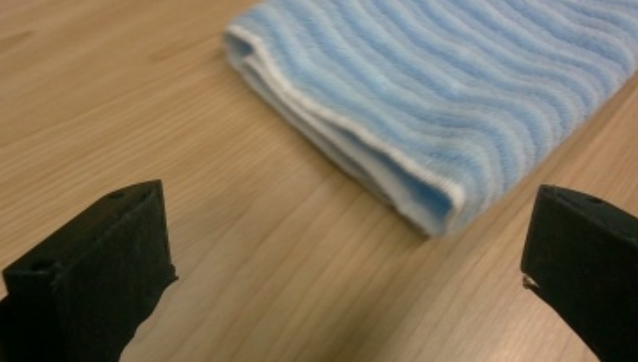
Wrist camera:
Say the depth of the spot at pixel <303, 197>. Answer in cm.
15.7
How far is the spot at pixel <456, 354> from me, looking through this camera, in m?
0.132
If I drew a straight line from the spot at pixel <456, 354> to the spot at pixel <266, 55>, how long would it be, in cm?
14.0
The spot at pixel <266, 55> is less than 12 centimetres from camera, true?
no
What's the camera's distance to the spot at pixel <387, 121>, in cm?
16.1
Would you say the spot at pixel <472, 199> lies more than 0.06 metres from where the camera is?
yes
